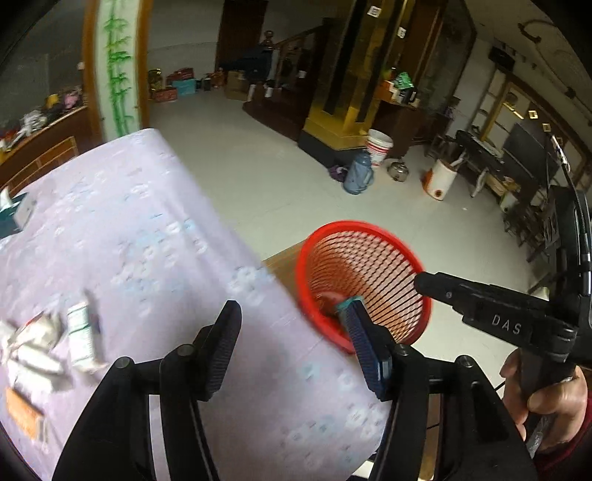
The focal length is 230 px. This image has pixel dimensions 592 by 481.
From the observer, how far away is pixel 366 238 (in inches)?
14.32

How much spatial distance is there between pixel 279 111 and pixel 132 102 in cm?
200.2

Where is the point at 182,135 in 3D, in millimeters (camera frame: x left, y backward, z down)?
(1209, -2028, -1197)

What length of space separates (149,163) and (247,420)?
51.6cm

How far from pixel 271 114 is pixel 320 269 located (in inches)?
104.89

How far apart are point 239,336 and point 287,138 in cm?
240.7

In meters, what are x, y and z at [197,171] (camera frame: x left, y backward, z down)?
(0.785, -1.649, -0.603)

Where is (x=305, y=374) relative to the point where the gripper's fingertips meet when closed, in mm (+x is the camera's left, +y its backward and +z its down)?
(-12, -85, 102)

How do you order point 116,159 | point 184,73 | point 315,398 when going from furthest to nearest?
point 184,73 → point 116,159 → point 315,398

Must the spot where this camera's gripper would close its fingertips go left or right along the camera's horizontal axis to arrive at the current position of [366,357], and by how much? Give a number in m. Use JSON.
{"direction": "right", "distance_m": 0.029}

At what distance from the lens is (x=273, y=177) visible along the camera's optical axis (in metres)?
1.75

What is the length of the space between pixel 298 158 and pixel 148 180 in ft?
5.92

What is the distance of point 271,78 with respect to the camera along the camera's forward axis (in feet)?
8.39

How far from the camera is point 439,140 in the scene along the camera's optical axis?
289.8cm

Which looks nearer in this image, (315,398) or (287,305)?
(315,398)

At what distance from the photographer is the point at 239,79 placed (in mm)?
2710

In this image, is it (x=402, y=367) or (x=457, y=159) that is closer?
(x=402, y=367)

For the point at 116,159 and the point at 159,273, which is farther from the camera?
the point at 116,159

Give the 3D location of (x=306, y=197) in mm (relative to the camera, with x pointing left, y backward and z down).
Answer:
(-87, -1668, -364)

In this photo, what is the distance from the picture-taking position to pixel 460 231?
1.88 m

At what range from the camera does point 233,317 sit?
101 mm

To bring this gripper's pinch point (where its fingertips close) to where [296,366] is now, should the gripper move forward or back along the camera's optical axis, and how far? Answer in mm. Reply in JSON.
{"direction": "forward", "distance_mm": 90}

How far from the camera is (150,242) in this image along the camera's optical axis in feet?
0.95

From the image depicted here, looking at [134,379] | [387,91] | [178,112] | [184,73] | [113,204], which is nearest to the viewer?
[134,379]

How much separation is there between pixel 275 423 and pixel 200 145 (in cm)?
226.4

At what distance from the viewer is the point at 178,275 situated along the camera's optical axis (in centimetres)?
26.8

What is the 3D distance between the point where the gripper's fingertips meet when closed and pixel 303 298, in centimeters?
12.4
